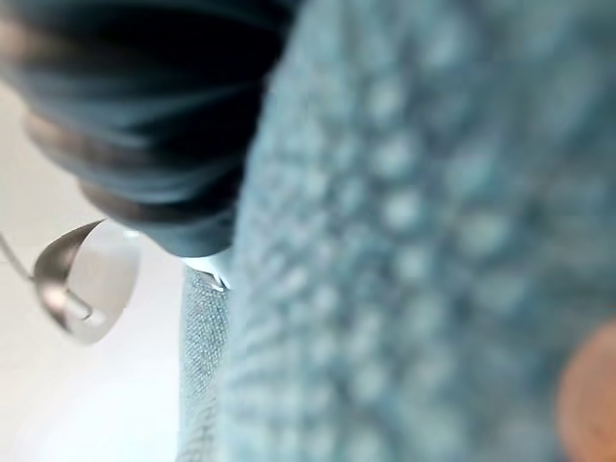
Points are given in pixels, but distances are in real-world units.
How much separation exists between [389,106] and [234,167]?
4.1cm

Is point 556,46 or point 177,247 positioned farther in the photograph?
point 177,247

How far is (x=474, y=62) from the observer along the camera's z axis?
68 millimetres

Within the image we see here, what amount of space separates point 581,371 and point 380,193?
0.053 m

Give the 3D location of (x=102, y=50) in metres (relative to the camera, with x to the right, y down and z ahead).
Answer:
(-0.032, -0.032, 0.050)

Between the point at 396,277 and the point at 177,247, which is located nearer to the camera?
the point at 396,277

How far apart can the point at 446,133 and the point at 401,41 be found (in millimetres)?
24

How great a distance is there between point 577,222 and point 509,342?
2.7 centimetres

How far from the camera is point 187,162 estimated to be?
0.212 feet

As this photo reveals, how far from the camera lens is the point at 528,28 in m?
0.062

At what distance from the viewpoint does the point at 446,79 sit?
70mm

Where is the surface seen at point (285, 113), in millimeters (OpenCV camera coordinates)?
(-2, -26, 61)

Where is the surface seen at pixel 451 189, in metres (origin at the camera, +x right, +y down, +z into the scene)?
(0.037, -0.013, 0.071)

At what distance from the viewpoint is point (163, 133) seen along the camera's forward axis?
6.1cm

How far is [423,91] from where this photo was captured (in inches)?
2.45

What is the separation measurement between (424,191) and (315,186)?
0.097 ft

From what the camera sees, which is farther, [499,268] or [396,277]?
[499,268]

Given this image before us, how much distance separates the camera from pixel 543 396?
2.24 inches

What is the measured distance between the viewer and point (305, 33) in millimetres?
53

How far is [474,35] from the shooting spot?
2.60 inches
